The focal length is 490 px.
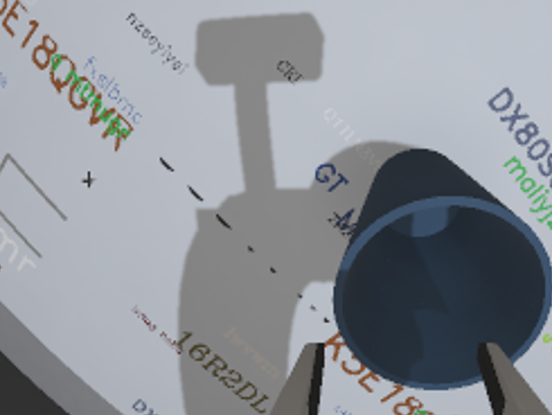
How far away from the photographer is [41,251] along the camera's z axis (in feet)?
1.03

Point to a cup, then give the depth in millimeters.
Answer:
(438, 276), 219 millimeters

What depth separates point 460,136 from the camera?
9.38 inches

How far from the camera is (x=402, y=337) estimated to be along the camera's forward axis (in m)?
0.18

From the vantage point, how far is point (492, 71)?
0.734 feet

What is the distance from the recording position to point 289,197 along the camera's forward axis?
26.8 centimetres

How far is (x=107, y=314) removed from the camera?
1.052ft

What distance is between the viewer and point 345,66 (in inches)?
9.39
